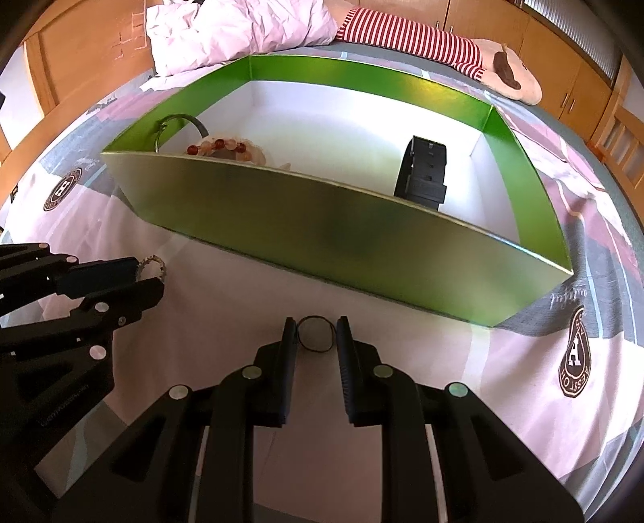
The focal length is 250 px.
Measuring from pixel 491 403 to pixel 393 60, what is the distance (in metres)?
0.729

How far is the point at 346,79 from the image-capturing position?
0.669 ft

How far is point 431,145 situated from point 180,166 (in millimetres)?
128

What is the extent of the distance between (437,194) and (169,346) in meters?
0.167

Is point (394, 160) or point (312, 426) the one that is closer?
point (312, 426)

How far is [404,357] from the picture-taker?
4.78 inches

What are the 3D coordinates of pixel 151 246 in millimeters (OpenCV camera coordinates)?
(-122, -11, 147)

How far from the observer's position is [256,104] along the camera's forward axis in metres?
0.252

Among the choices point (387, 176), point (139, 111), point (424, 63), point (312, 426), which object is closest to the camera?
point (312, 426)

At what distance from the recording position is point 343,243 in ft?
0.357

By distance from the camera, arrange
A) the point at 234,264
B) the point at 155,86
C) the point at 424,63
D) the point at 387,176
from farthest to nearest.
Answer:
the point at 424,63
the point at 155,86
the point at 387,176
the point at 234,264

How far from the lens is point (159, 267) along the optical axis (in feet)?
0.456

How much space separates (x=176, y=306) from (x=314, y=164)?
0.153 meters

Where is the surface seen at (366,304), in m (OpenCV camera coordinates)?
(0.025, 0.024, 0.136)

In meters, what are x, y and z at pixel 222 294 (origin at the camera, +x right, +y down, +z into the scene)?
(-0.057, 0.019, 0.134)

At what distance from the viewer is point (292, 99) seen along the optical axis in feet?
0.783

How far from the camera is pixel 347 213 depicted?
0.092 meters

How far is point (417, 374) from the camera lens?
116mm

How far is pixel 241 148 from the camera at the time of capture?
0.163 m

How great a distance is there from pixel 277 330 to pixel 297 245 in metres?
0.046

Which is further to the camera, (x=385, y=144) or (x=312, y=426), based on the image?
(x=385, y=144)

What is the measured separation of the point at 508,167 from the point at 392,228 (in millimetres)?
146

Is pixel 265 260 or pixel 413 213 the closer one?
pixel 413 213
